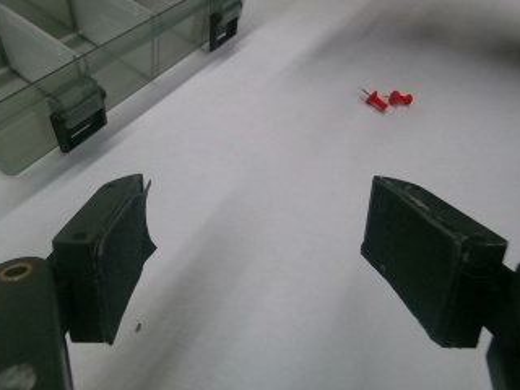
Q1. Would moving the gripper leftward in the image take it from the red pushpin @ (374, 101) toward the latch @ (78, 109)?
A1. yes

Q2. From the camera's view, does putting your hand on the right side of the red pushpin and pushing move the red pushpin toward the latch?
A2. yes

